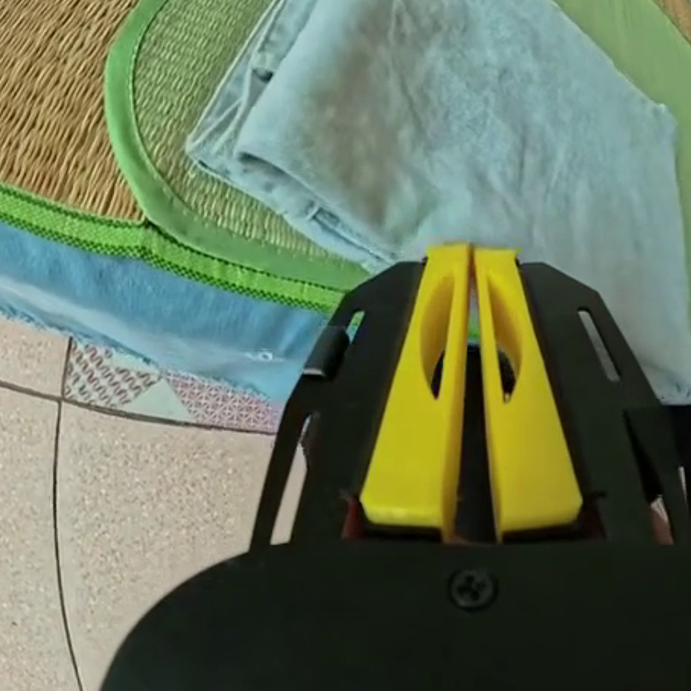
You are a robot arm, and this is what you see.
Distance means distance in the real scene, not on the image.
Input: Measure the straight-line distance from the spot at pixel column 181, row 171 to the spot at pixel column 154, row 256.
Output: From the spot at pixel column 181, row 171 to the spot at pixel column 154, row 256 it is 7.0 centimeters.
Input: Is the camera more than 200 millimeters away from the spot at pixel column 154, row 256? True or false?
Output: True.
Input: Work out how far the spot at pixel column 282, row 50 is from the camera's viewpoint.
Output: The distance between the lens and the spot at pixel column 282, row 50 is 31.6 centimeters.
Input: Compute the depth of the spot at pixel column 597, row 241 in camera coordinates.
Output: The range from the camera to the spot at pixel column 597, row 241 is 43.4 centimeters.
